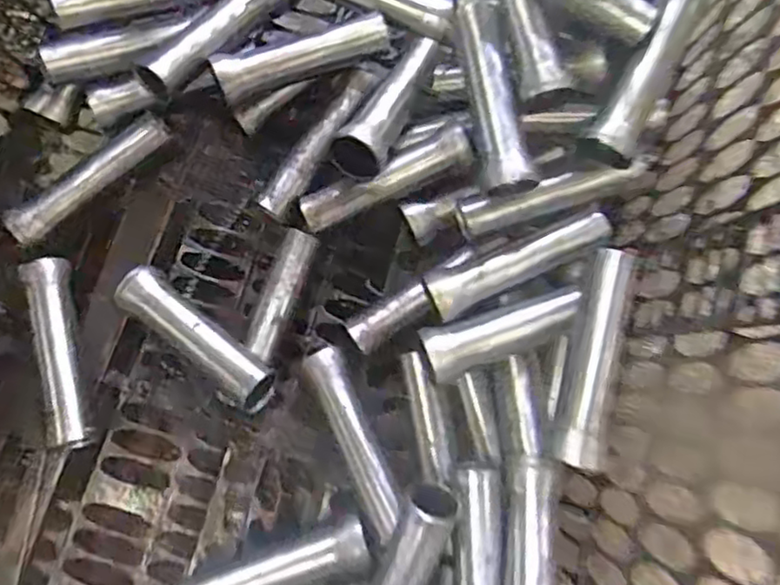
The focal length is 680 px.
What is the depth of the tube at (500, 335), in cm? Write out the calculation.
Edge pixels: (423, 350), (580, 301)
Physical span ≈ 16.0 cm
Apparent span = √((580 − 423)² + (350 − 301)²) = 164 px
Distance from the camera = focal length × physical span ÷ apparent span = 680 × 16.0 ÷ 164 = 66.3 cm
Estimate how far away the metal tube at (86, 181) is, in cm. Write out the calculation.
Edge pixels: (11, 237), (166, 124)
Physical span ≈ 20.7 cm
Apparent span = √((166 − 11)² + (237 − 124)²) = 192 px
Distance from the camera = focal length × physical span ÷ apparent span = 680 × 20.7 ÷ 192 = 73.3 cm
